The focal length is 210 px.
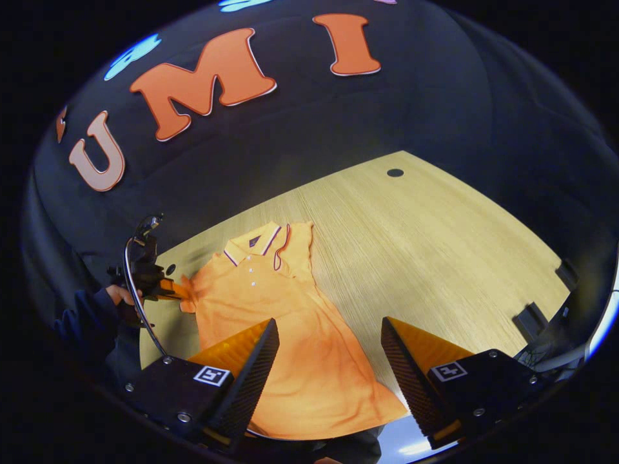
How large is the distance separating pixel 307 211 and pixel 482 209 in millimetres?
464

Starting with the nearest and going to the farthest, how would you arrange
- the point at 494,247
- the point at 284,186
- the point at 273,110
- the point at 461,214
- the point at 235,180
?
the point at 494,247, the point at 461,214, the point at 273,110, the point at 235,180, the point at 284,186

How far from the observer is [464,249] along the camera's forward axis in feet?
1.036

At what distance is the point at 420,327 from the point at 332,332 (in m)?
0.141

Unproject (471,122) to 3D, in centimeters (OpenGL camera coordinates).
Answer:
(62.5, 50.5, -51.4)

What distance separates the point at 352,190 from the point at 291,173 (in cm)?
20.7

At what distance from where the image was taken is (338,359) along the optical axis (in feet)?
0.839

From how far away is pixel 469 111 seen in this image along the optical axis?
0.477 metres

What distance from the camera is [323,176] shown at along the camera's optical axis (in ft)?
2.243

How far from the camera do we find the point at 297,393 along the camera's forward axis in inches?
8.81

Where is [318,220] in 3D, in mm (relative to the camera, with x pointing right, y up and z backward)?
(24, 35, -528)

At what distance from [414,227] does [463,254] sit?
0.129m

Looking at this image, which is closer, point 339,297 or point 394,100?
point 339,297

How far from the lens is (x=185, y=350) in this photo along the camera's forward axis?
0.337 meters

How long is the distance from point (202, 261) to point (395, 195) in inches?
23.45

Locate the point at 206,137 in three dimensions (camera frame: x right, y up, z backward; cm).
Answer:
(-28.6, 29.4, -46.2)

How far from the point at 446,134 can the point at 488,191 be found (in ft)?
1.369

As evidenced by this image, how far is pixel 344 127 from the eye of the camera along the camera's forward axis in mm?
552

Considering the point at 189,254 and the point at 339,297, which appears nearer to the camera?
the point at 339,297

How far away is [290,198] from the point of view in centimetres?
65.5

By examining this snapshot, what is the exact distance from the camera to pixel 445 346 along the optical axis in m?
0.080

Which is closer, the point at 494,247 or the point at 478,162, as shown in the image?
the point at 494,247

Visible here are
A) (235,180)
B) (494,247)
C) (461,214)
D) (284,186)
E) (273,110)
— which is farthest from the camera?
(284,186)
